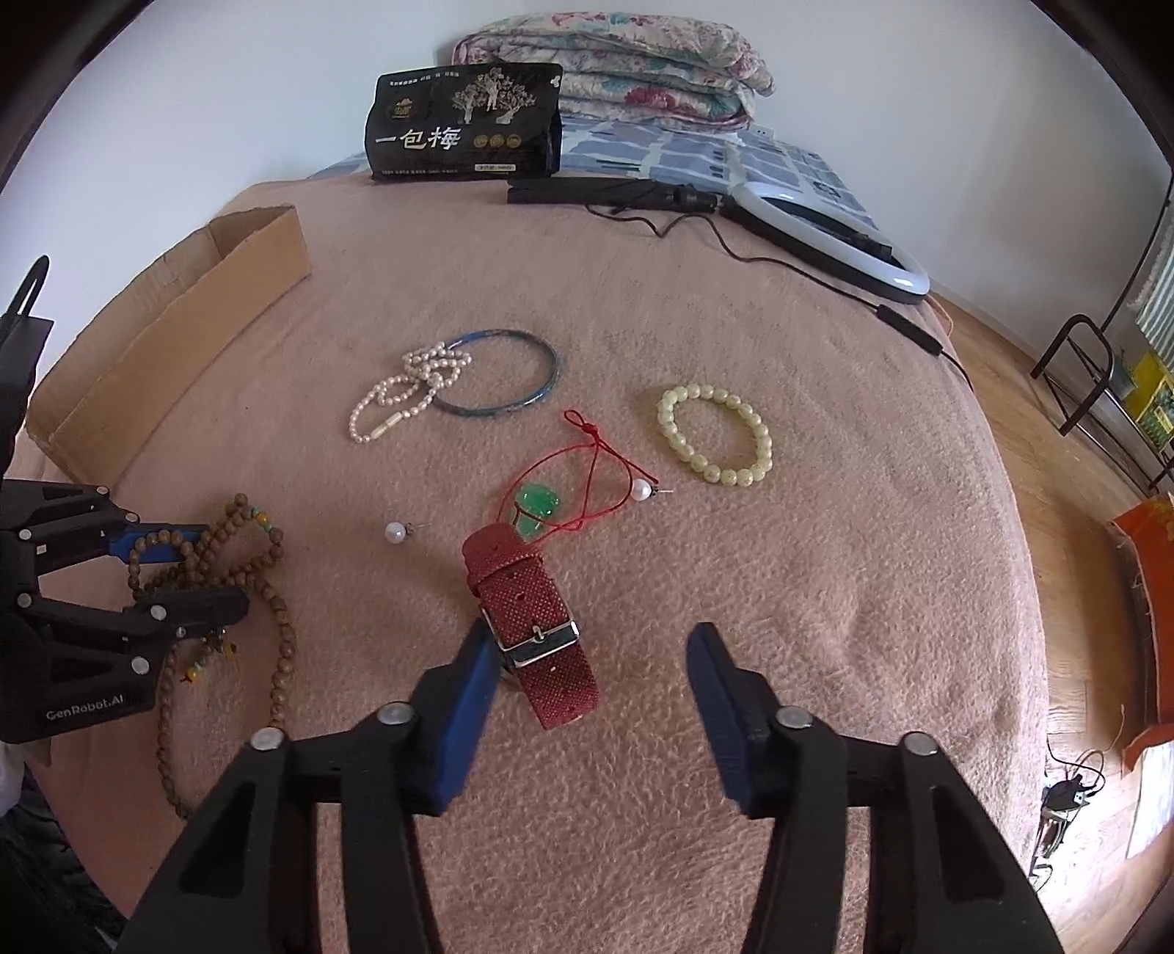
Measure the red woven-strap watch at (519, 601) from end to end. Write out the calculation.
Real size ≈ 6.1 cm
Edges: (483, 528), (576, 718)
Size in the image = √((576 − 483)² + (718 − 528)²) = 212 px
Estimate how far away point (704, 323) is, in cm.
26.4
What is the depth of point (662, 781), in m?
0.130
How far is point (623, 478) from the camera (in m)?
0.193
